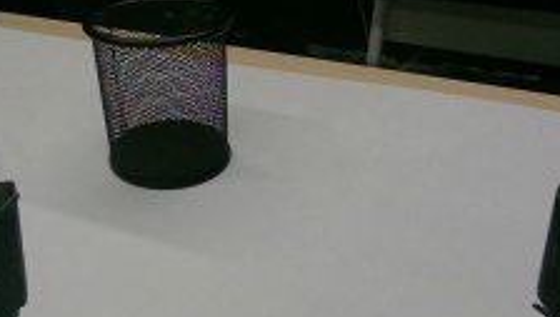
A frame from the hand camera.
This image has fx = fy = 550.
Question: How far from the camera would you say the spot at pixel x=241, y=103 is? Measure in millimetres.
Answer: 448 millimetres.

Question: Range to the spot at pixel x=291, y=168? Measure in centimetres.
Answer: 36.7 centimetres.

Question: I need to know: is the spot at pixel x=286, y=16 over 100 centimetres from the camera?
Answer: Yep.

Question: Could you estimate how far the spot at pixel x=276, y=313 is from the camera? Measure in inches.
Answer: 10.2 inches.

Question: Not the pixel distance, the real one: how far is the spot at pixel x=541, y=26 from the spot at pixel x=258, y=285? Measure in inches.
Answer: 64.8 inches.

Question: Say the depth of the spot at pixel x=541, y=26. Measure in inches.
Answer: 65.3 inches.

